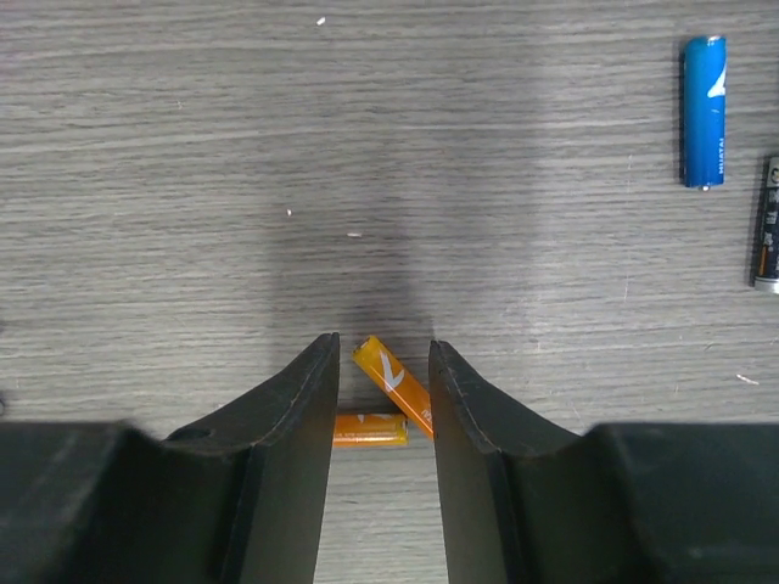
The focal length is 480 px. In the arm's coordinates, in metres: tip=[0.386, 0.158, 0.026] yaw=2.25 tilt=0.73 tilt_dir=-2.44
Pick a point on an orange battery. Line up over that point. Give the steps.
Orange battery: pixel (371, 355)
Where the gripper would land: (382, 347)
Gap right in the image ≈ -0.003 m
Gap up in the image ≈ -0.002 m
Image right, in the arm's axes = (cos(yaw), sin(yaw)) = (cos(2.25), sin(2.25)) = (-0.628, 0.778)
Image up, in the arm's axes = (-sin(yaw), cos(yaw)) = (-0.778, -0.628)
Move = gap right × image right + gap up × image up = -0.003 × (-0.628, 0.778) + (-0.002) × (-0.778, -0.628) = (0.003, -0.001) m
Target = tip + move = (0.386, 0.158) + (0.003, -0.001) = (0.389, 0.157) m
Length of the move = √(0.003² + (-0.001)²) = 0.003 m
Lined up before moving (within 0.02 m)? 0.003 < 0.02, so yes
